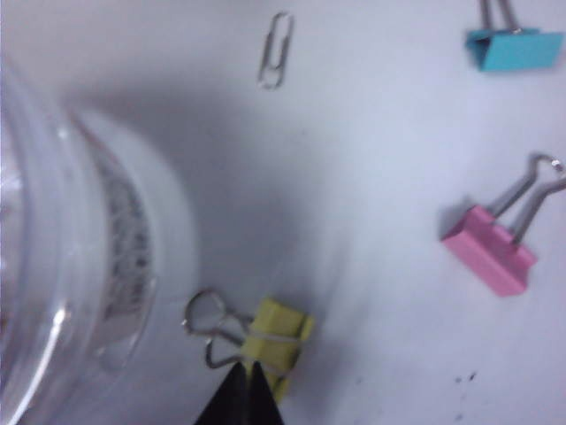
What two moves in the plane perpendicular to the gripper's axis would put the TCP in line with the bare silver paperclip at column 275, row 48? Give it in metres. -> Right 0.003m, then up 0.057m.
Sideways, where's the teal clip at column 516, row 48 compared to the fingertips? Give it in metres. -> Right 0.082m.
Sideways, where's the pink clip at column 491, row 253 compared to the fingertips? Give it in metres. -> Right 0.069m.
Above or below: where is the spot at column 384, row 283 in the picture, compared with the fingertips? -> Above.
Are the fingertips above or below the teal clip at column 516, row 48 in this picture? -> Below.
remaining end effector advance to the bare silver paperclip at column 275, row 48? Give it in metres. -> Approx. 0.085m.
